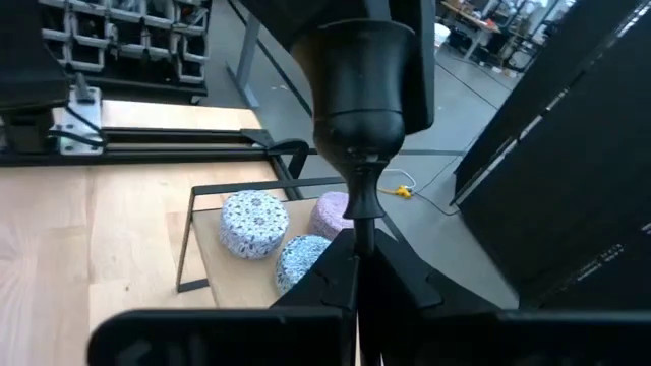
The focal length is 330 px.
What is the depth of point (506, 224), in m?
2.03
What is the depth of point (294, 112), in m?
2.68
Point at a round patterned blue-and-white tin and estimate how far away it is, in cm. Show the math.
Pixel: (254, 214)
Edges: (221, 224), (288, 224)
Apparent size = 288 − 221 = 67 px
Actual size ≈ 5.9 cm
Distance from the camera = focal length × actual size / apparent size = 330 × 5.9 / 67 = 29.1 cm
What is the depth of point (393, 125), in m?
0.09
